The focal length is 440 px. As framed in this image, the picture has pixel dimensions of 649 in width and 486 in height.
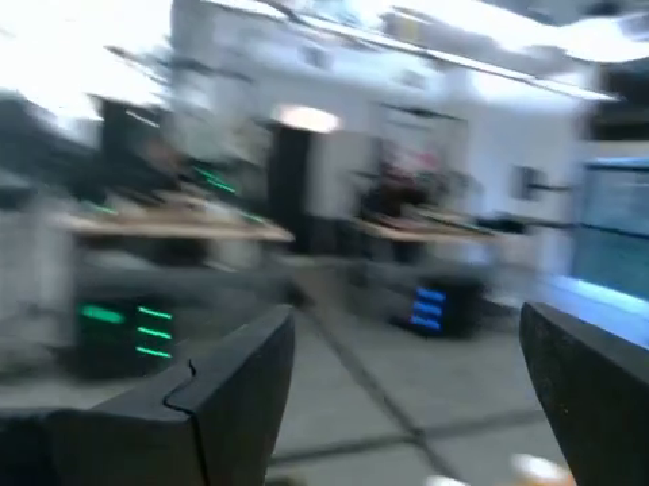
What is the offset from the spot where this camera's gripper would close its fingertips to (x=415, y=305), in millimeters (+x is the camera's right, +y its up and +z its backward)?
(748, -508, -3511)

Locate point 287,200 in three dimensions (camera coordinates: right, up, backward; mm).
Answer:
(-352, 414, -4341)

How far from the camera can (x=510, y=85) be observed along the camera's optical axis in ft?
14.37

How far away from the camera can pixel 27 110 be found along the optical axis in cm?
287.9

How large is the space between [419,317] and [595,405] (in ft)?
12.04

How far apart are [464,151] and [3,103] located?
3714 millimetres

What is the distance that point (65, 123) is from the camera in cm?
301.8

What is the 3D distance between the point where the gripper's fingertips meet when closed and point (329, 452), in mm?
2161

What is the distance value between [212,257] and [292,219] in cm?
143.6

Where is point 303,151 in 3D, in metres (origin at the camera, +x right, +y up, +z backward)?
(-0.193, 0.883, -4.293)

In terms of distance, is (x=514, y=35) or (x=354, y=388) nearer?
(x=354, y=388)

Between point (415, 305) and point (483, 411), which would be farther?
point (415, 305)

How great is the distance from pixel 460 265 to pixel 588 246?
1.82 m

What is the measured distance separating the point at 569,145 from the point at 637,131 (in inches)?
25.21

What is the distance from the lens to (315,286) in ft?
15.69

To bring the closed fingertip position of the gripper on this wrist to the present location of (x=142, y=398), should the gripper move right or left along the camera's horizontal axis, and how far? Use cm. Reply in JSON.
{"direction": "left", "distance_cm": 4.6}

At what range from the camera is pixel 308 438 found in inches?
84.34

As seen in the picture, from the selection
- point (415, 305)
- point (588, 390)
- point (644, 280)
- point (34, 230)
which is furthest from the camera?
point (644, 280)

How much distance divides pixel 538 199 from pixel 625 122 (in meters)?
1.16

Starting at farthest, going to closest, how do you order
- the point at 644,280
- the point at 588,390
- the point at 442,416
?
the point at 644,280 → the point at 442,416 → the point at 588,390

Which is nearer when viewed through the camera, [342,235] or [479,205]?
[479,205]

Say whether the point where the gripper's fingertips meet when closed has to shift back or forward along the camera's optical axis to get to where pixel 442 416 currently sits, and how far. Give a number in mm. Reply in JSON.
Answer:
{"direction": "forward", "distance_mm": 2300}

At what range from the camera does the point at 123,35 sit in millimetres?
3408

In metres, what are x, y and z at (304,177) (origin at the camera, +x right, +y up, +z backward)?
(-0.182, 0.641, -4.345)

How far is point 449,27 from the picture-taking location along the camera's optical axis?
4.25 m

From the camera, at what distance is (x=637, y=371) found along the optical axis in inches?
2.52

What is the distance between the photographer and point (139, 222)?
278.6 cm
